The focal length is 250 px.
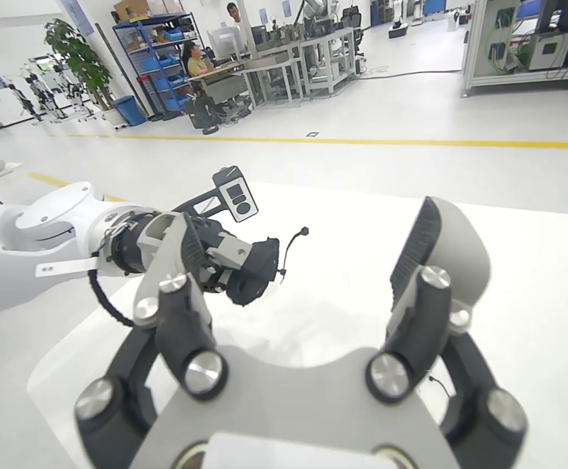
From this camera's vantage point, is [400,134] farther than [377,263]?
Yes

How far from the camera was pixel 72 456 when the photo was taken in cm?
35.0

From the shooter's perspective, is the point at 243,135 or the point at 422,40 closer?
the point at 243,135

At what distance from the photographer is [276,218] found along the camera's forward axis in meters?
0.593

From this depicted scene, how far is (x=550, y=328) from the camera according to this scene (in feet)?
0.973

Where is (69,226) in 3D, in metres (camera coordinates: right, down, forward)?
(-0.222, -0.011, 0.269)

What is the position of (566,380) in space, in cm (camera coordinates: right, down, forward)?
(30.2, 15.3, 26.3)

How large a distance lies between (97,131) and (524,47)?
271.50 inches

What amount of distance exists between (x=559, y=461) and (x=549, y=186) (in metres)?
1.757

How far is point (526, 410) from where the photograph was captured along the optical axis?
0.258m

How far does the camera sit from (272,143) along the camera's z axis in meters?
2.739

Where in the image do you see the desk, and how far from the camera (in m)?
[528, 287], 0.334 m

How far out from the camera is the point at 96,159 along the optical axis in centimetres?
374.0

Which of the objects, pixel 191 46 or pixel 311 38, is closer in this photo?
pixel 311 38

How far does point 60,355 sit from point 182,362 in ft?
1.800

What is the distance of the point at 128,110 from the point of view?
465.0 cm

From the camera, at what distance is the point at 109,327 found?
47.6 cm

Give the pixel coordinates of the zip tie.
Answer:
[304, 231]

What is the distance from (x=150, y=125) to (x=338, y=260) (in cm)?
543.3
